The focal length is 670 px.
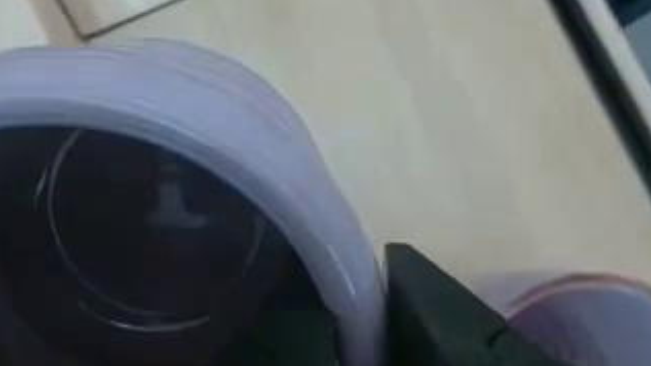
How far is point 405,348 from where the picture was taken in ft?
0.273

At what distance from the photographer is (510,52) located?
30.5 centimetres

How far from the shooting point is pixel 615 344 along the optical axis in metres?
0.197

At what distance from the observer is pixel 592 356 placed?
197 mm

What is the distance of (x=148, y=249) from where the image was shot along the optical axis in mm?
139

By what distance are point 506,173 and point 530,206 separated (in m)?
0.018

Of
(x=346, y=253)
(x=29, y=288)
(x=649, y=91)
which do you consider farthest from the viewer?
(x=649, y=91)

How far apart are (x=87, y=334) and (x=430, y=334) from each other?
87 millimetres

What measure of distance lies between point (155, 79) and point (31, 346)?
0.074m

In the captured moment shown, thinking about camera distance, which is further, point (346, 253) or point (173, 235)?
point (173, 235)

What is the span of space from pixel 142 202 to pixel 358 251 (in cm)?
6.4

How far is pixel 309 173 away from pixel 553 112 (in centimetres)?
24.3

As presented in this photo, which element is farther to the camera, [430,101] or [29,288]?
[430,101]

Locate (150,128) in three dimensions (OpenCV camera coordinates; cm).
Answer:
(-2.1, -0.7, 7.9)

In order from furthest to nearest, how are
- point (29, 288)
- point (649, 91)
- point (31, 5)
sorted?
point (649, 91) > point (31, 5) > point (29, 288)

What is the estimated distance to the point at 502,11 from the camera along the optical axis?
30.6 centimetres

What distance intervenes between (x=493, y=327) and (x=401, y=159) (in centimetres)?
21.8

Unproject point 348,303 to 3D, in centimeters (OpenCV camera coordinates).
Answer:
(0.3, 1.5, 8.4)

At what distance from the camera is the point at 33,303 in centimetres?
13.2

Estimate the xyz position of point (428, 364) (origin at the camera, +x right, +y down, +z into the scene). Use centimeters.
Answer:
(1.1, 2.0, 7.6)

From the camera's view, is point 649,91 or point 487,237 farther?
point 649,91

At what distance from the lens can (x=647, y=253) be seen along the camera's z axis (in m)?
0.307

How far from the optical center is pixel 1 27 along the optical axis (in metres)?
0.311
